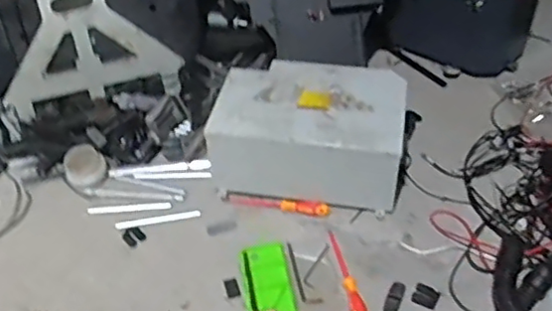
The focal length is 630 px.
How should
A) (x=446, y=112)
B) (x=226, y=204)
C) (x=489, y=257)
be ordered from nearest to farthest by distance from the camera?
(x=489, y=257)
(x=226, y=204)
(x=446, y=112)

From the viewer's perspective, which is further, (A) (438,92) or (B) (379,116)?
(A) (438,92)

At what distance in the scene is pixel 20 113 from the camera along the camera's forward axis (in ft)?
5.594

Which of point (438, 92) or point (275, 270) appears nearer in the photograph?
point (275, 270)

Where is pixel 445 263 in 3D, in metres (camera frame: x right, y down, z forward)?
(0.365, 0.234, 1.383)

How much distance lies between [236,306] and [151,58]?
0.736 metres

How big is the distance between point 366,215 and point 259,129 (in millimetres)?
319

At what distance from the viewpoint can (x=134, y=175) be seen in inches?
63.52

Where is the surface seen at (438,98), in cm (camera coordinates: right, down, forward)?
(47.0, -16.4, 185.0)

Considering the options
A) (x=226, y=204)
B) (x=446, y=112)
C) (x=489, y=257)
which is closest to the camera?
(x=489, y=257)

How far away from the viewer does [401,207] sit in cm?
146.5

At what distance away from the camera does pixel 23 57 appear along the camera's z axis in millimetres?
1671

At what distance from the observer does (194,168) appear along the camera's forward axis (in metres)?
1.624

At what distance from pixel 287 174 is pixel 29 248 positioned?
62.5 centimetres

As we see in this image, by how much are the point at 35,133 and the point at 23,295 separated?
511 mm

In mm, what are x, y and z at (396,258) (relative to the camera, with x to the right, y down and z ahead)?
(263, 226, 1396)

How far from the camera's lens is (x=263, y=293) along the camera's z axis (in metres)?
1.332

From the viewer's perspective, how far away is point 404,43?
6.368 ft

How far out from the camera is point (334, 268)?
4.522 ft

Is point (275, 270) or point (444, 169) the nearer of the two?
point (275, 270)

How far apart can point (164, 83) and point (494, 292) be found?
37.50 inches

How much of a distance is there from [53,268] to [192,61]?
2.201 ft

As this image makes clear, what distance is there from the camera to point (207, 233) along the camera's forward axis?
147.2cm
